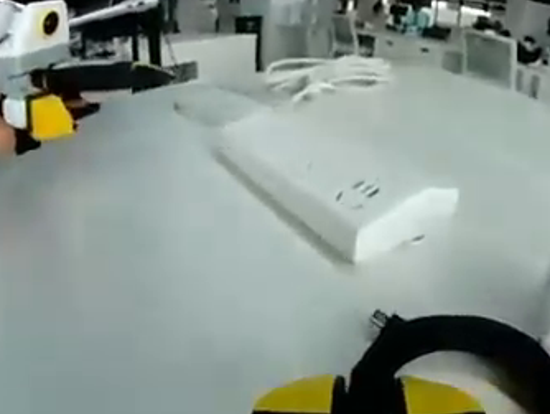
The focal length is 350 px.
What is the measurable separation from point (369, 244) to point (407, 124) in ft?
0.914

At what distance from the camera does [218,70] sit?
2.128m

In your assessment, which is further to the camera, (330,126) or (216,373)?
(330,126)

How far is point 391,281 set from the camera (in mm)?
172

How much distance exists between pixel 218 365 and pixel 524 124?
1.827 feet

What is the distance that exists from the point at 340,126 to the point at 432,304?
27.8cm

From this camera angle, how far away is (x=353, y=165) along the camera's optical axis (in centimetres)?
21.9

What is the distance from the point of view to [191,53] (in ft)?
6.621

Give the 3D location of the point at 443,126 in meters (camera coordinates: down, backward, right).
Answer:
(-0.108, -0.404, 0.212)

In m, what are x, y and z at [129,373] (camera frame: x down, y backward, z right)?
(0.071, -0.135, -0.071)

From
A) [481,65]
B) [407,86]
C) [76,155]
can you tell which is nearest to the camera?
[76,155]

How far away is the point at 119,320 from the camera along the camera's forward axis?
16.2 cm

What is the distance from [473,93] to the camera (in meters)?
0.623

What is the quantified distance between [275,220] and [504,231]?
0.158 metres

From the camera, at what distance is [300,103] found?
0.494 metres

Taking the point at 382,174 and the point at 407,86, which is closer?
the point at 382,174

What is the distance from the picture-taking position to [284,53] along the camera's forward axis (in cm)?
402.4

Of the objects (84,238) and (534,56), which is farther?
(534,56)

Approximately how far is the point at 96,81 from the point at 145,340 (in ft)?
0.851

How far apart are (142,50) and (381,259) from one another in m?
1.799

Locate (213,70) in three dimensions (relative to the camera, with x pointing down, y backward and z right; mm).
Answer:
(-867, -2116, -437)

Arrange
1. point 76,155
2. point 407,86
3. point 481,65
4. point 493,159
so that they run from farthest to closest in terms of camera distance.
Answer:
point 481,65 > point 407,86 > point 76,155 > point 493,159

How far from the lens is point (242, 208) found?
0.245 m
